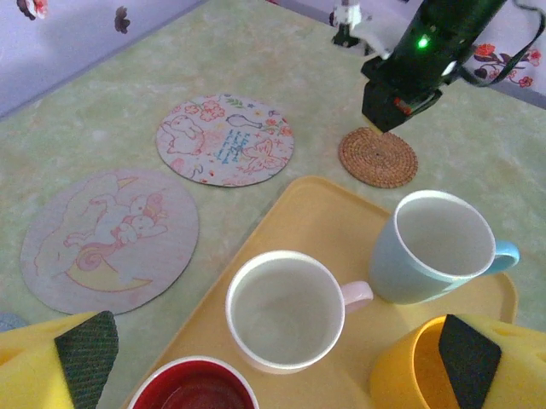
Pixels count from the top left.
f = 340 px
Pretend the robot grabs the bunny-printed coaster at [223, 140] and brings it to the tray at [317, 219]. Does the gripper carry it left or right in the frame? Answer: right
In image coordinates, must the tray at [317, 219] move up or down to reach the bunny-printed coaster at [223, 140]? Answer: up
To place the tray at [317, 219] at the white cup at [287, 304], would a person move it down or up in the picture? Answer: down
